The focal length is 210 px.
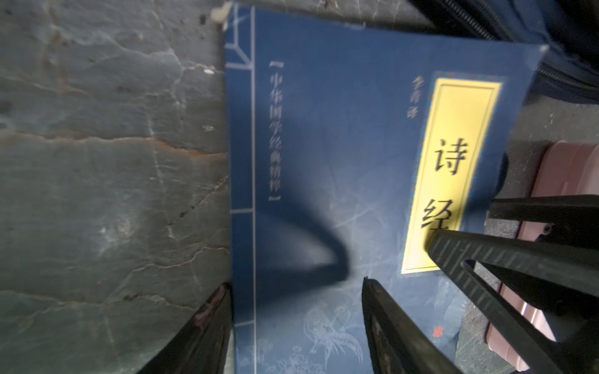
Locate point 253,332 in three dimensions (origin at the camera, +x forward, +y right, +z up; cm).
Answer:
(9.5, -2.1, -6.6)

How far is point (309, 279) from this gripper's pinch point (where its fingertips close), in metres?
0.010

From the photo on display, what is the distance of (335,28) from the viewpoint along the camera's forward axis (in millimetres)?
76

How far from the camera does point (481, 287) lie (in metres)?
0.096

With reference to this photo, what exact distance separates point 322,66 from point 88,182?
3.45 inches

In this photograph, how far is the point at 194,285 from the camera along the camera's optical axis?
0.088 meters

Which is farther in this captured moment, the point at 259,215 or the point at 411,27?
the point at 411,27

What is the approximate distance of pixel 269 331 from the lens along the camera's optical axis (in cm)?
9.7

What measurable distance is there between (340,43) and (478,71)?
0.213 feet

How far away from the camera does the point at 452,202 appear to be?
0.349 ft

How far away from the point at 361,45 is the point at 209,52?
0.055 m

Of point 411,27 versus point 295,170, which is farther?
point 411,27

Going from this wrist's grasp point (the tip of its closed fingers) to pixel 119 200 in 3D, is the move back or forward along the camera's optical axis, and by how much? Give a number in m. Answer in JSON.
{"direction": "back", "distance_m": 0.021}

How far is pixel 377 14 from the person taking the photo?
9.7 centimetres

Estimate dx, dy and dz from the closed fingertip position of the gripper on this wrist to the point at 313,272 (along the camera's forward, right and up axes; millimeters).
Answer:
(2, 8, 11)

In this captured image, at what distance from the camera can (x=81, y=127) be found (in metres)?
0.065

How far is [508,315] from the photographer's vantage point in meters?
0.090

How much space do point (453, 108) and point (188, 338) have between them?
13.0 cm

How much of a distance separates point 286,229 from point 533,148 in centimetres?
23.0

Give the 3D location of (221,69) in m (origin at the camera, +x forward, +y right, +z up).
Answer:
(0.077, -0.028, 0.037)

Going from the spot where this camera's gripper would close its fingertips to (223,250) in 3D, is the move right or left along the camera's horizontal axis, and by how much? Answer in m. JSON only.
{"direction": "left", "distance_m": 0.032}

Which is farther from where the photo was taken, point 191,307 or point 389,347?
point 191,307

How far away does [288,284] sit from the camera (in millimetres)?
94

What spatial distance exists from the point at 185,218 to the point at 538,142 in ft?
0.909

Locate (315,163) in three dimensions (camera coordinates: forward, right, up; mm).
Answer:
(85, 7, 6)
